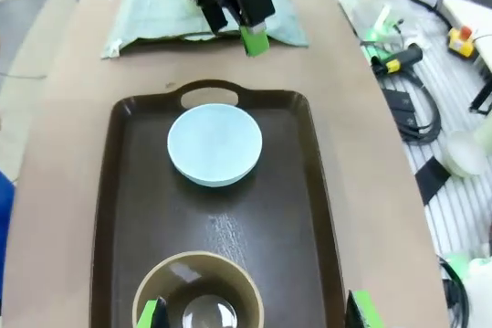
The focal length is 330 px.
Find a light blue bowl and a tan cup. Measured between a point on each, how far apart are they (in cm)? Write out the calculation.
Light blue bowl: pixel (214, 141), depth ≈ 38.9 cm
Tan cup: pixel (214, 302), depth ≈ 35.6 cm
Gap in the image plane ≈ 18.4 cm
Depth gap = 38.9 - 35.6 = 3.3 cm
Straight-line distance = √(gap in the image plane² + depth gap²) = √(18.4² + 3.3²) = 18.7 cm
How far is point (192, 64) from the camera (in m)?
0.524
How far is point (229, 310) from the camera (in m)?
0.353
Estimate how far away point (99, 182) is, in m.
0.394
